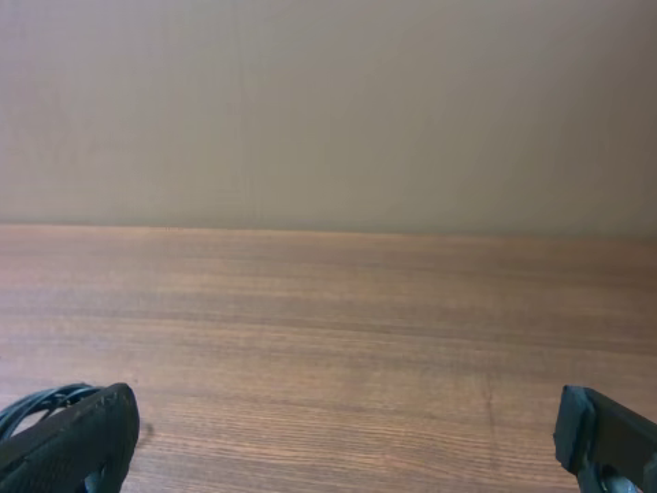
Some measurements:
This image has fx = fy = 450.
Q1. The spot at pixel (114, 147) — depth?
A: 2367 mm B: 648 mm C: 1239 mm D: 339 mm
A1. B

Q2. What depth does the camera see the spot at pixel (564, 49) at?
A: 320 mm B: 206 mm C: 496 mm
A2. C

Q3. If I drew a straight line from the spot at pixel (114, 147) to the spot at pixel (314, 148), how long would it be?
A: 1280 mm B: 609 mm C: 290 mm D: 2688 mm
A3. C

